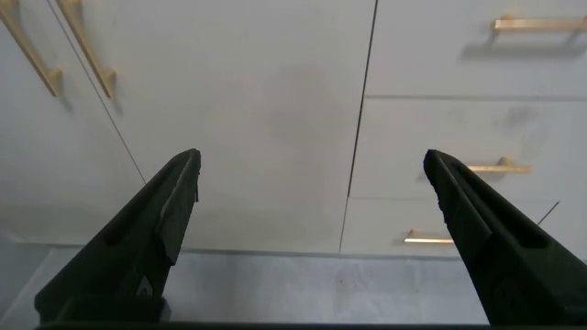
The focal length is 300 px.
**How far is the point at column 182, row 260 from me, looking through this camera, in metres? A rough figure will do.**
0.79

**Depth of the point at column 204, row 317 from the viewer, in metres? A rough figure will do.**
0.70

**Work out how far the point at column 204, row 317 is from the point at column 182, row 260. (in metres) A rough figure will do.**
0.16

